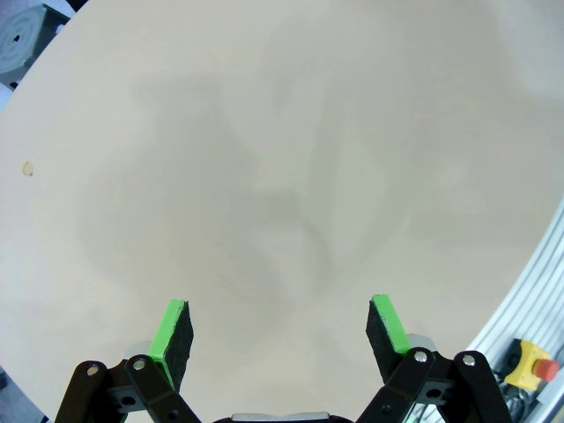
the spot at [496, 47] depth value = 11.2 inches
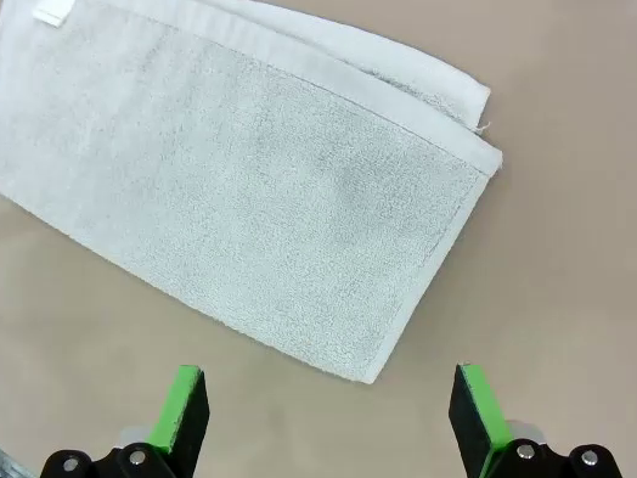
the spot at [144, 470] depth value = 3.3 inches
